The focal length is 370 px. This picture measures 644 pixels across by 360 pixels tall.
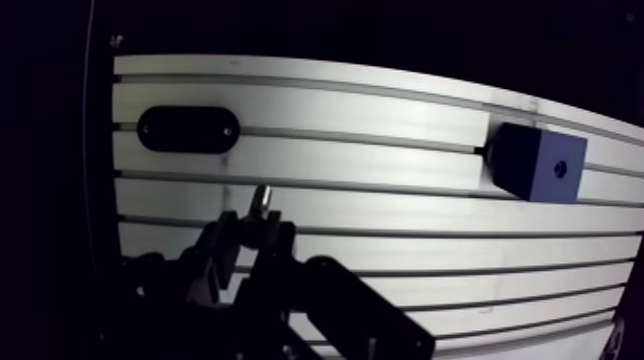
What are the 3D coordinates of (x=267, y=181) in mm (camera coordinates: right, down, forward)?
(-51, -9, 370)

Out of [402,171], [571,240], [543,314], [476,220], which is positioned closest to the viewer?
[402,171]

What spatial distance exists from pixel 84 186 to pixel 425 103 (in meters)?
0.38

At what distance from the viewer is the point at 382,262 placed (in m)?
0.40

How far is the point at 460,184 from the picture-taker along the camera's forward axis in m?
0.39

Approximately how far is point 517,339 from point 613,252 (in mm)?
221

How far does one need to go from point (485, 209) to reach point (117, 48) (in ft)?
1.45

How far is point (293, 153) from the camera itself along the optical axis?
0.36 metres

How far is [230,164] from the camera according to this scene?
14.04 inches

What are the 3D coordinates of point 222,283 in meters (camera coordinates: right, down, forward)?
(-0.040, 0.039, 0.147)

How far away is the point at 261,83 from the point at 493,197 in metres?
0.29

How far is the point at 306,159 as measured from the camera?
36.3 cm

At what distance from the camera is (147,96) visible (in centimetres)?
33.0

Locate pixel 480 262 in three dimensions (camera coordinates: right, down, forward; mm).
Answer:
(201, 90, 418)

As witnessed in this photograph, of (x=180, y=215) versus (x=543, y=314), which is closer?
(x=180, y=215)

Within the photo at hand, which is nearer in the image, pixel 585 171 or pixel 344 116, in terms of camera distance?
pixel 344 116

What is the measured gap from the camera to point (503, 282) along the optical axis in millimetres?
432

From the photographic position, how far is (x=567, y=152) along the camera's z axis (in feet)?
1.03

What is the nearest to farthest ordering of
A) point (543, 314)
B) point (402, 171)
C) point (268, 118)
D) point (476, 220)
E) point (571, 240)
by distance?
1. point (268, 118)
2. point (402, 171)
3. point (476, 220)
4. point (571, 240)
5. point (543, 314)

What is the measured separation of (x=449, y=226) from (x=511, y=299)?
16.9 centimetres

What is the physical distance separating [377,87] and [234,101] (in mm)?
142

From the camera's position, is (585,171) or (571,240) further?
(571,240)

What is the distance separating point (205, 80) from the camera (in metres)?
0.34
